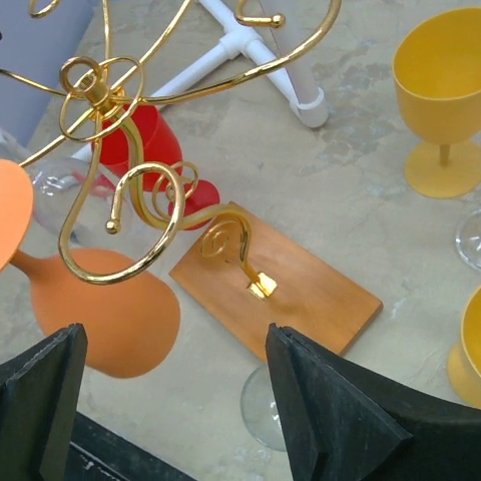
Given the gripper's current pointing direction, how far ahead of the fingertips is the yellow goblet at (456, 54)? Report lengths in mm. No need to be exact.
274 mm
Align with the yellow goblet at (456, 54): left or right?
right
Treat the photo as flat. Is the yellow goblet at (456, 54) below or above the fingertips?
above
